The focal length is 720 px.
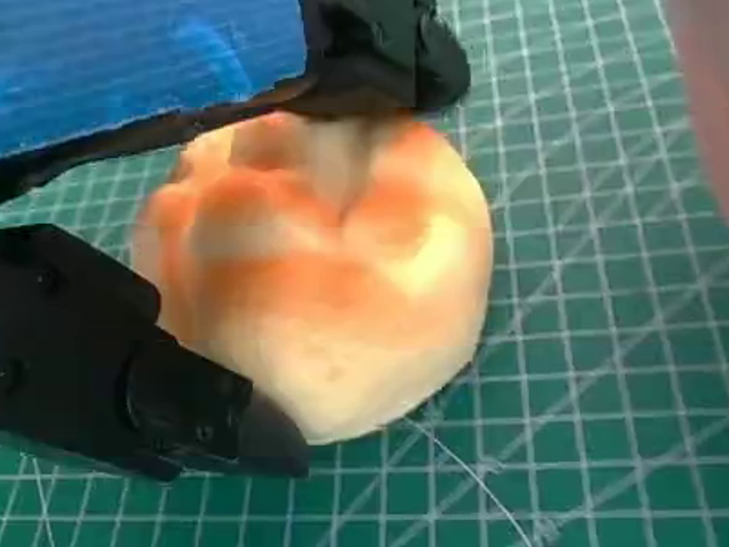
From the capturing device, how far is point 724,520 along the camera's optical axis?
12.8 centimetres

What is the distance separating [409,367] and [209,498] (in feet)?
0.18

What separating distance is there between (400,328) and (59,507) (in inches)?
3.61

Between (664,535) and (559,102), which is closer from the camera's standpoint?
(664,535)

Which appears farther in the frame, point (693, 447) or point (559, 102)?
point (559, 102)

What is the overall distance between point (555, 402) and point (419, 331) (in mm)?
40

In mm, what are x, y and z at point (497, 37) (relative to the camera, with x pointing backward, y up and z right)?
(-223, 73, 41)

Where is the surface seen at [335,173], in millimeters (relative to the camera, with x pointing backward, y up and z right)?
(-131, 18, -5)

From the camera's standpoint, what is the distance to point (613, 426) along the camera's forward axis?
0.14 m

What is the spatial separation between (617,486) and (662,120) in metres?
0.10

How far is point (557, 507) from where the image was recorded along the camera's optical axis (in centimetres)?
13.4

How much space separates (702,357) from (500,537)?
2.16 inches

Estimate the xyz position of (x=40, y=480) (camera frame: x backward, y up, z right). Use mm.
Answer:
(-159, -48, -75)

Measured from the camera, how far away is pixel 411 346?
0.408 feet

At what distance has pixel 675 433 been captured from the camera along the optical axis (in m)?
0.14

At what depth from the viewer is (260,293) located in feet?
0.39

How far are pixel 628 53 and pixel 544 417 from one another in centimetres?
11.6

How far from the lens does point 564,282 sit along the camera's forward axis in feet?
0.54

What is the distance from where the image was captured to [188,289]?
0.12 m

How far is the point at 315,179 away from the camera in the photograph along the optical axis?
13.0 cm
